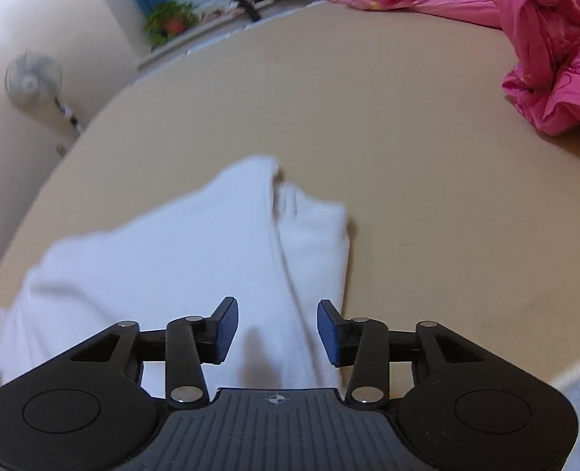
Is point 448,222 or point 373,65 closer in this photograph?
point 448,222

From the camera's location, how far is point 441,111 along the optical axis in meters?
0.34

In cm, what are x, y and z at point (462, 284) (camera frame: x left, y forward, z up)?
(-12.9, 20.2, -3.6)

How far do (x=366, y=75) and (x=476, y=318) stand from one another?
17.43 inches

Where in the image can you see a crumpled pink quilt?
(548, 41)

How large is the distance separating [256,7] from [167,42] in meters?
0.69

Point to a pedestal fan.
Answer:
[33,78]

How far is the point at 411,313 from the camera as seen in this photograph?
0.20 meters

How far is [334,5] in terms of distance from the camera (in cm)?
106.7

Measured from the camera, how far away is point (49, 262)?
0.38 metres

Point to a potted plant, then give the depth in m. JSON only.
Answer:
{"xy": [170, 20], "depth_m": 1.741}

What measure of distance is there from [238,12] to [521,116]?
6.192 ft

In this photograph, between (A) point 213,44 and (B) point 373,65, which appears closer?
(B) point 373,65

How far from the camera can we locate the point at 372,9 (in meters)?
0.83

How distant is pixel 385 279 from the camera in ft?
0.75

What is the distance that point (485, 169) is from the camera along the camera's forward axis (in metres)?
0.26

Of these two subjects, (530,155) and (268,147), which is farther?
(268,147)

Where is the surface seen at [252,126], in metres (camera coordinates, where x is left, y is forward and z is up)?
(0.058, 0.462, 0.171)

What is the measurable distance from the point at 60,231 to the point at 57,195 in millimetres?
252

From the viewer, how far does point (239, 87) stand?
614 millimetres
